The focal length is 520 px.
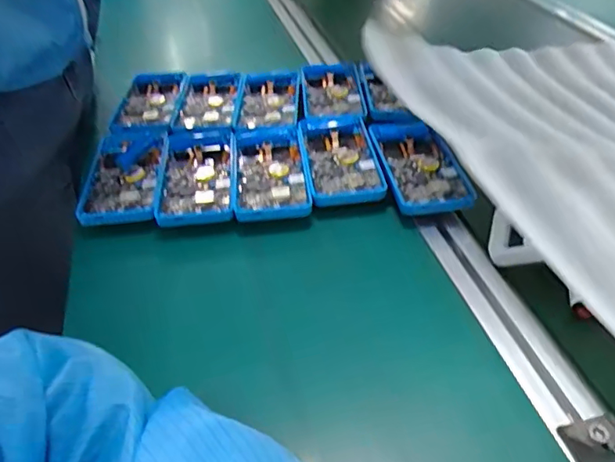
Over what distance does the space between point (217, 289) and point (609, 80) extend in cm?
52.7

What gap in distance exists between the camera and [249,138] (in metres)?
0.55

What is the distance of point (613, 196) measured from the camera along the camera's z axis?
0.43m

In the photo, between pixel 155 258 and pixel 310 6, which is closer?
pixel 155 258

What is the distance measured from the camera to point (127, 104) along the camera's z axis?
0.61 meters

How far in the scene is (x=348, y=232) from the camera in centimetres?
46.9

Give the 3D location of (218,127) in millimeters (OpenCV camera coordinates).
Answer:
(-96, -112, 564)

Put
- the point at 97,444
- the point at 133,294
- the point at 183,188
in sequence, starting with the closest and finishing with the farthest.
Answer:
the point at 97,444 < the point at 133,294 < the point at 183,188

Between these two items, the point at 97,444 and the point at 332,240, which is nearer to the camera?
the point at 97,444

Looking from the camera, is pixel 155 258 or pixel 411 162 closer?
pixel 155 258

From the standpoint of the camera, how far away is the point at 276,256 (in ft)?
1.51

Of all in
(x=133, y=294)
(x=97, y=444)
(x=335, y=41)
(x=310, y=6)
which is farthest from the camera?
(x=335, y=41)

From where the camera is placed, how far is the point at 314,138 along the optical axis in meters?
0.55

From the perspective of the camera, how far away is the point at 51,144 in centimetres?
57.6

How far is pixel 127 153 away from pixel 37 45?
127 millimetres

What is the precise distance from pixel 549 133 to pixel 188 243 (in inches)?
13.47

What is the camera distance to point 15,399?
0.23 meters

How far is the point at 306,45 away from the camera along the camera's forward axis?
1533 millimetres

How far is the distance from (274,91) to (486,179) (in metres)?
0.31

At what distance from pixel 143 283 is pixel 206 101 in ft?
0.87

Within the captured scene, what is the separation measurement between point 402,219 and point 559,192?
131 millimetres

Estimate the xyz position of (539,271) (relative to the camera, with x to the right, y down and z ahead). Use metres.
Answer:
(0.185, 0.032, 0.415)

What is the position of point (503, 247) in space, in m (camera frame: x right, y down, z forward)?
(0.162, 0.014, 0.431)
